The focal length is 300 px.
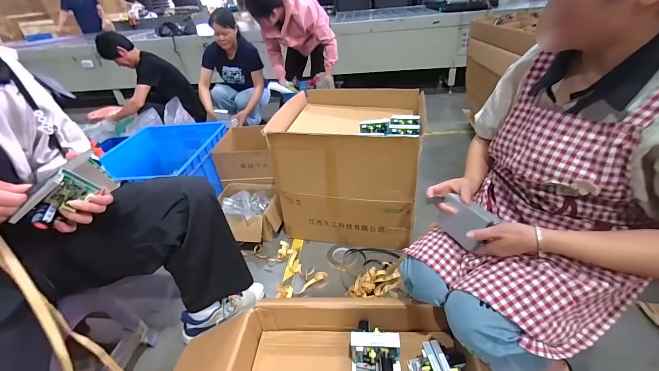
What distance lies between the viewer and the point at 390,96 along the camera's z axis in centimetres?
142.5

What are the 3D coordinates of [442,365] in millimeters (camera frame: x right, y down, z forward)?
(240, 381, 637)

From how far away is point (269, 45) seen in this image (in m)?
1.907

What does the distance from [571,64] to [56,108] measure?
1.146 m

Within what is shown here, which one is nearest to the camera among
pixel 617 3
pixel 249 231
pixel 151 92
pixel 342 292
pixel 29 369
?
pixel 617 3

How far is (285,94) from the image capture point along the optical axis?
1910mm

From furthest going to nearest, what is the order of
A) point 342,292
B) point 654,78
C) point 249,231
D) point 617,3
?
point 249,231
point 342,292
point 654,78
point 617,3

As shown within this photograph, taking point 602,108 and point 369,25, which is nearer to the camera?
point 602,108

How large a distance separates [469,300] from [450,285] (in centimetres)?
6.7

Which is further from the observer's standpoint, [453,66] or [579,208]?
[453,66]

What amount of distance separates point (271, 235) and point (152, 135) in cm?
88.7

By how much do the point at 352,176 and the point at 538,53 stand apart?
648 mm

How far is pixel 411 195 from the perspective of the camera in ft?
3.492

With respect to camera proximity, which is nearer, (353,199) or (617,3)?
(617,3)

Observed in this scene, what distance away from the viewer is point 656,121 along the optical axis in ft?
1.539

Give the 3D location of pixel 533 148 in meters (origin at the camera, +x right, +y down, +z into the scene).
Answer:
(0.405, -0.074, 0.599)

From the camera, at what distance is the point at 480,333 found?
55.1cm

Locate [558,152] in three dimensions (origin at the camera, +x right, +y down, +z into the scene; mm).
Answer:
(430, -62, 566)

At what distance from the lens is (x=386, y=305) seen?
768mm

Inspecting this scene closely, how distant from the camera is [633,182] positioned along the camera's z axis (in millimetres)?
507

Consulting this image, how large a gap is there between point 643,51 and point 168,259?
1.077 metres

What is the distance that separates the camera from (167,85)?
218.9 centimetres

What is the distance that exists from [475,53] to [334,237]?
1390 millimetres
